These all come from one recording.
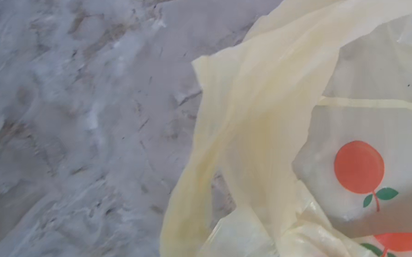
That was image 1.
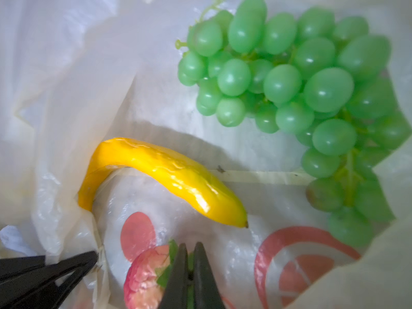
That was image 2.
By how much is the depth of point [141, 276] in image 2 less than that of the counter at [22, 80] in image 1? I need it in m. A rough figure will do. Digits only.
0.19
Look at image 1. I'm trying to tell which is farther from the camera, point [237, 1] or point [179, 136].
point [237, 1]
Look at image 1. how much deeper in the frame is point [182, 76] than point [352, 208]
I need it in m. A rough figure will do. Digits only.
0.06
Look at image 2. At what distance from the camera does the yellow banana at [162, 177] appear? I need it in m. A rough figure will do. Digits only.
0.13
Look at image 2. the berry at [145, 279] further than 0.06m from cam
yes
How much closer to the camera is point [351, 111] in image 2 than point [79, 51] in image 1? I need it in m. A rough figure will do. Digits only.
0.21
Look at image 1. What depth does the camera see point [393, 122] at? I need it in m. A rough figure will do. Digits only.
0.25
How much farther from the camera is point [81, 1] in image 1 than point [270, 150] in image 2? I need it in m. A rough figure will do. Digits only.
0.19
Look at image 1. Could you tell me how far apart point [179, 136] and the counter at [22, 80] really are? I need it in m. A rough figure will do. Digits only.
0.13
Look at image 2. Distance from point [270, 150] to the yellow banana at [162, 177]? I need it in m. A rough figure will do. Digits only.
0.08
